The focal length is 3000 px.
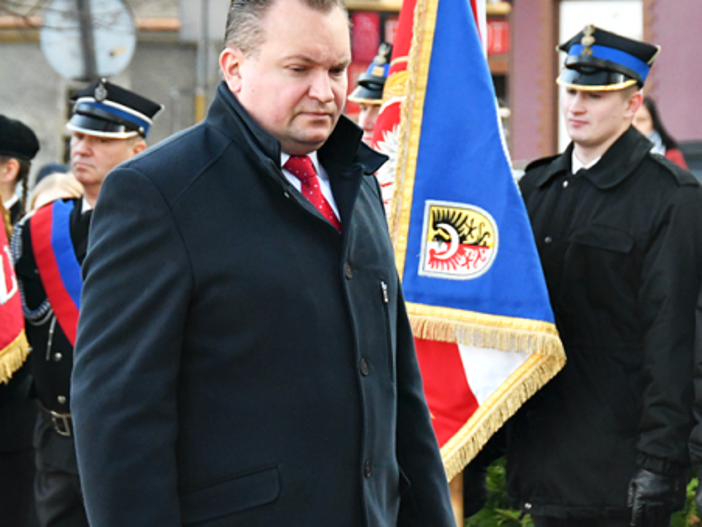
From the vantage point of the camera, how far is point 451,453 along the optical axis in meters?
10.4

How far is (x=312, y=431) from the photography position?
236 inches

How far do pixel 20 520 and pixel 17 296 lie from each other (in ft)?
2.99

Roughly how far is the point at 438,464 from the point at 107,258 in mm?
1269

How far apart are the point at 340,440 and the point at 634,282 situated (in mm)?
4123

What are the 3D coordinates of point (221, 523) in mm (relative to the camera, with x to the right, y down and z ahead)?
(-254, 508, 5881)

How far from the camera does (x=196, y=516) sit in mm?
5860

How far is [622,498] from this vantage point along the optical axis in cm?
992

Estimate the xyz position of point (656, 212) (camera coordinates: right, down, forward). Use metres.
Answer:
(1.02, -0.17, 10.05)

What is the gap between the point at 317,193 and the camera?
6.42m

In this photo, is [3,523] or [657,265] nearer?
[657,265]

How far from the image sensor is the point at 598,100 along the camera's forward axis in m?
10.4

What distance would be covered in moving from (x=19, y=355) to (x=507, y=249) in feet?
7.98

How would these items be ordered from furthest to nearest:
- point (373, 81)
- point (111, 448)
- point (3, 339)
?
point (373, 81), point (3, 339), point (111, 448)

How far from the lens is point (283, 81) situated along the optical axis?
19.8ft

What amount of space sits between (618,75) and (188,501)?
4.82 metres

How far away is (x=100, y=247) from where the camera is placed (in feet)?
19.5

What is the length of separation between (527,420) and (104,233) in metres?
4.69

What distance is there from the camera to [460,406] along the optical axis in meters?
10.5

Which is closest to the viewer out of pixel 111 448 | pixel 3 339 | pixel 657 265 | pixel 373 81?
pixel 111 448

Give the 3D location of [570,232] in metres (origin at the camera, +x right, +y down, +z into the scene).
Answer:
(0.75, -0.11, 10.30)

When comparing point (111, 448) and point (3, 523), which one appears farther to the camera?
point (3, 523)
